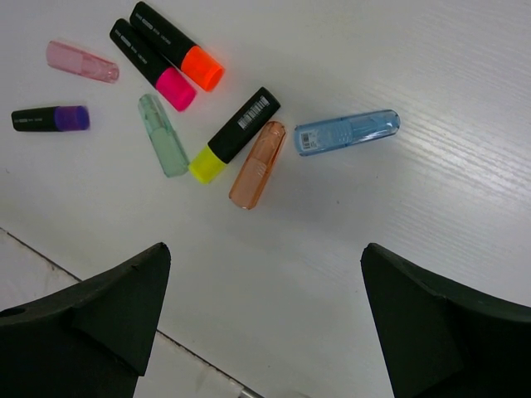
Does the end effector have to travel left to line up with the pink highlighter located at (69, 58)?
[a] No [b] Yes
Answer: [b]
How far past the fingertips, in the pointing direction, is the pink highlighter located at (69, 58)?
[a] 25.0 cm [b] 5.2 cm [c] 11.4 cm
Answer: [a]
